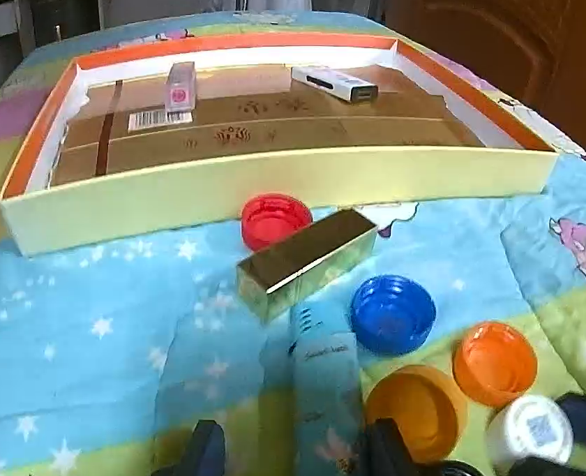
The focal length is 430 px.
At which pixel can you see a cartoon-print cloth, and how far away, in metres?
[38,336], 0.140 metres

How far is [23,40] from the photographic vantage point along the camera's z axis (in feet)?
4.280

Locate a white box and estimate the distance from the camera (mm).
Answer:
[335, 84], 301 mm

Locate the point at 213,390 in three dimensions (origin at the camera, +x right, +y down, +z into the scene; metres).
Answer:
(-0.026, 0.049, 0.131)

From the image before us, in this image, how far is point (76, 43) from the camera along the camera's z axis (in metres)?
0.511

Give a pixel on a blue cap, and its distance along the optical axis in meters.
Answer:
[392,315], 0.156 meters

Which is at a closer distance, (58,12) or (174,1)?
(58,12)

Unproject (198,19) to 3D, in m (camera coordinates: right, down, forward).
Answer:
(-0.137, -0.331, 0.569)

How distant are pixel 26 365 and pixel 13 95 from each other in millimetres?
346

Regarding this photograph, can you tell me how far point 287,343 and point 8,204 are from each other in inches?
5.14

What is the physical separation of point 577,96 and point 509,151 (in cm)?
52.9

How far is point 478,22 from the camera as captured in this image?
0.765 m

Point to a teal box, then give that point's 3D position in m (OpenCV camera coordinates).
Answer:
(329, 426), at (0.010, 0.053, 0.113)

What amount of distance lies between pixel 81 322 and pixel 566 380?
0.634 ft

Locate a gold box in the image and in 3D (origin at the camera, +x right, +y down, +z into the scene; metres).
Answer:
(307, 262), at (0.005, 0.009, 0.157)

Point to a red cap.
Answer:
[275, 217]

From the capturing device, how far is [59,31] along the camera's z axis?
1.390 meters

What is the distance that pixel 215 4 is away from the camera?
4.473 feet

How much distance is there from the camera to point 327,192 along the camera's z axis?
0.201 meters

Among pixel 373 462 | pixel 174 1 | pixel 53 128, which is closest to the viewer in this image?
pixel 373 462

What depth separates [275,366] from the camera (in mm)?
140

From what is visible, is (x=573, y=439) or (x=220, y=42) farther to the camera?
(x=220, y=42)

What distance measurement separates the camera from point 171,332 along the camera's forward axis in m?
0.147
